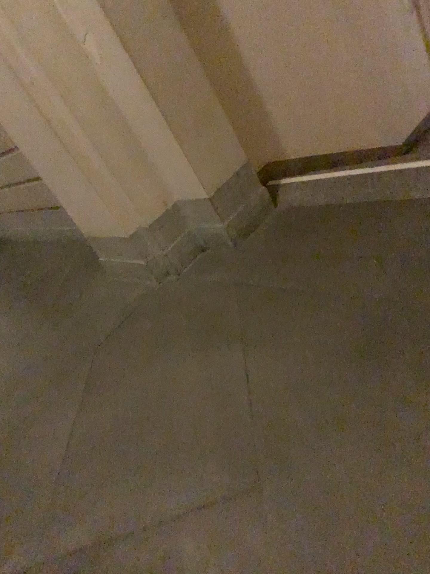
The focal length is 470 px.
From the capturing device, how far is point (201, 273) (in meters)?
2.61

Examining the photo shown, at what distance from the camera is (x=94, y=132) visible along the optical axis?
2.40 meters

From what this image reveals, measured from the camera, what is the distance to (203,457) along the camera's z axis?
1560 mm

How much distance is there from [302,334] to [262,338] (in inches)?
6.9

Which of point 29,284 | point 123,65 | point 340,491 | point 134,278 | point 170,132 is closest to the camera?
point 340,491

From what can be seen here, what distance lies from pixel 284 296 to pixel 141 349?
2.45 feet

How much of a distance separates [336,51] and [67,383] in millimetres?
3054

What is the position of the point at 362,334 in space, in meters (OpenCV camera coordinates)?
(0.52, 0.18, 1.64)

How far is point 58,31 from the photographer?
220 cm

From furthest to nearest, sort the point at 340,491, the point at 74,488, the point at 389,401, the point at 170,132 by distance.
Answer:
the point at 170,132, the point at 74,488, the point at 389,401, the point at 340,491

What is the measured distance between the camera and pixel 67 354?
8.72 ft

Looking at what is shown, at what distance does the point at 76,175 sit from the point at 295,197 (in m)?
1.24

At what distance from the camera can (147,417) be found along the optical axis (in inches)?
73.4

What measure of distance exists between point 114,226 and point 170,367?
99cm

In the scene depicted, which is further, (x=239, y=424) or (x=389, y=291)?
(x=389, y=291)

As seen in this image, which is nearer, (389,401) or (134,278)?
(389,401)

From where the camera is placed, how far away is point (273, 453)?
4.73ft

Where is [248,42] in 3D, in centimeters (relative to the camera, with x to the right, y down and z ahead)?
(22, -152, 303)

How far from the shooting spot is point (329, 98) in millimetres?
3604

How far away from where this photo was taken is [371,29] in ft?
12.7

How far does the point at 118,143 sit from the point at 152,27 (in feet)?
1.90

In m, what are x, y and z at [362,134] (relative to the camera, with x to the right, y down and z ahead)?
(1.23, -1.21, 3.91)

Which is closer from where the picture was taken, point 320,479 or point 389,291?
point 320,479
